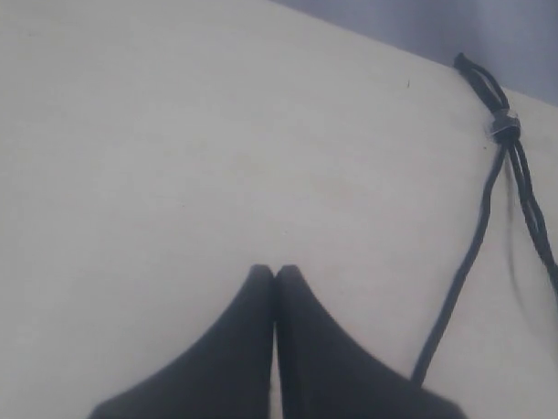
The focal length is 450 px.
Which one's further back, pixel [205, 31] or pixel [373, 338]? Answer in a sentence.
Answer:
Between pixel [205, 31] and pixel [373, 338], the greater distance from the camera belongs to pixel [205, 31].
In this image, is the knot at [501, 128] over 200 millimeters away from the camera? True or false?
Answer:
True
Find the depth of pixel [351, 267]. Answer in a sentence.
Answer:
From the lens, pixel [351, 267] is about 332 millimeters away.
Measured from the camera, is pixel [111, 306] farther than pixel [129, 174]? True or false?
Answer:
False
